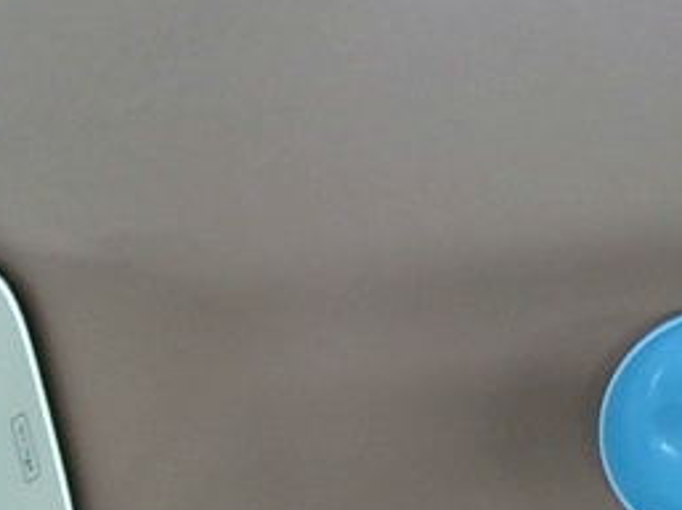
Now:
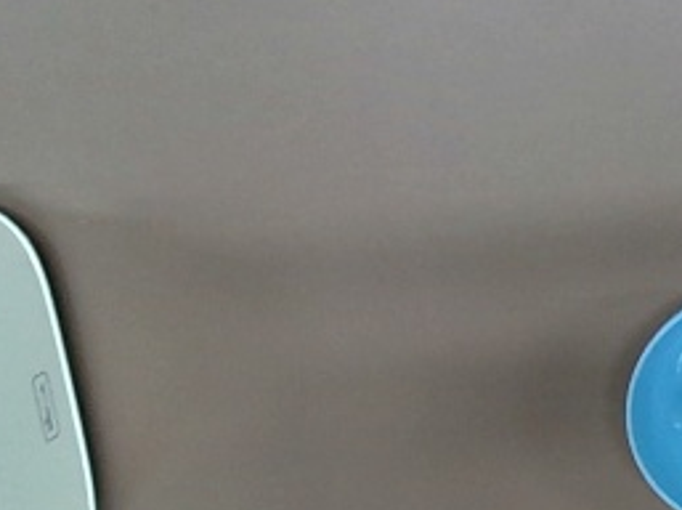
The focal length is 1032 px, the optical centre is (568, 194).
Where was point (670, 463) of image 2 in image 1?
[646, 485]
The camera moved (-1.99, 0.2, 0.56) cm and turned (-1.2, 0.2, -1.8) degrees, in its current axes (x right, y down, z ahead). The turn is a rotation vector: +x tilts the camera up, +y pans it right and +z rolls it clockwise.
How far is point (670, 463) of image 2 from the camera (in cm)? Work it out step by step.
Match in image 1: (646, 485)
Lens distortion: small
With the camera's turn undone = (646, 485) rotated by (1.2, -0.2, 1.8) degrees = (633, 464)
Disparity in x = 633 - 670 = -37 px
Pixels from centre = 633 - 568 = 65 px
Depth = (focal length * move right - pixels from centre * move ahead) / disparity = (1032 * (-1.99) - 65 * 0.56) / (-37) = (-2053.68 - 36.4) / (-37) = -2090.08 / (-37) = 56.5 cm
